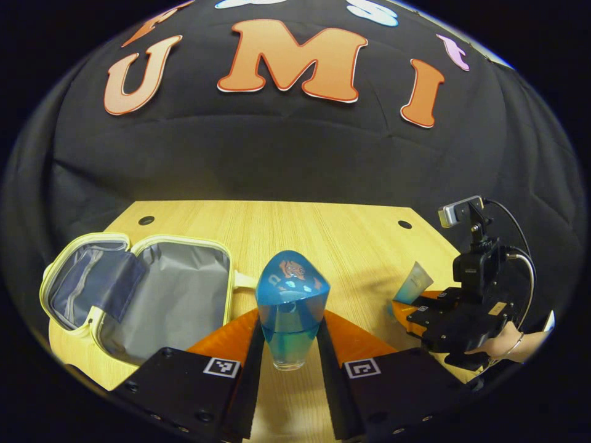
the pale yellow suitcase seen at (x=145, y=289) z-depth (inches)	10.9
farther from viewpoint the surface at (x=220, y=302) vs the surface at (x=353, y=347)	surface at (x=220, y=302)
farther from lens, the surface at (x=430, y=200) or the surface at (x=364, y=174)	surface at (x=430, y=200)
